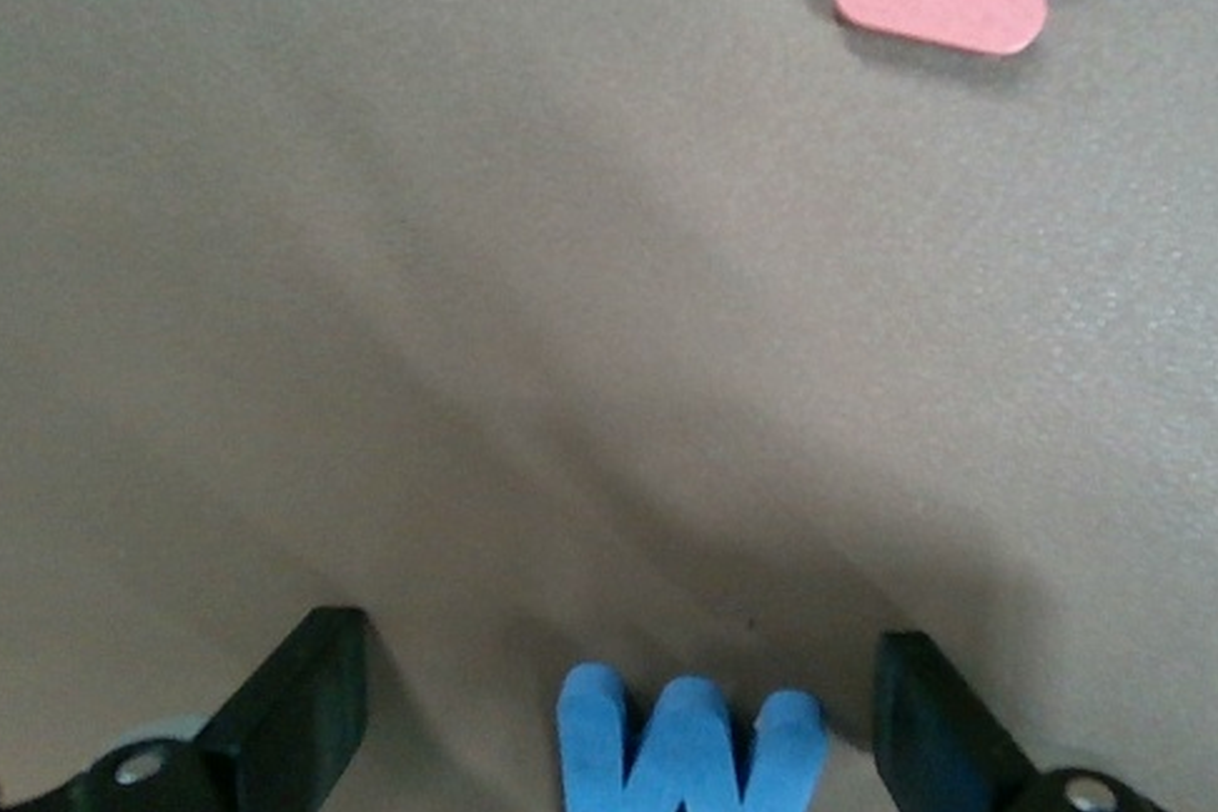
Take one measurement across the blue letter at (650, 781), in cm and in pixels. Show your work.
Physical span ≈ 3.5 cm
Edges: (562, 770), (808, 802)
Apparent span = sqrt((808 - 562)^2 + (802 - 770)^2) = 248 px
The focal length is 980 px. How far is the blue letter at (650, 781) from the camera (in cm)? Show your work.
Distance = focal length * physical span / apparent span = 980 * 3.5 / 248 = 13.8 cm
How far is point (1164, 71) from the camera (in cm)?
12.4
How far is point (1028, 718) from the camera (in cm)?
14.0
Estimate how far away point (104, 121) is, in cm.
13.2
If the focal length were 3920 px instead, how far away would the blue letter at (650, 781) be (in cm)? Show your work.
Distance = focal length * physical span / apparent span = 3920 * 3.5 / 248 = 55.3 cm
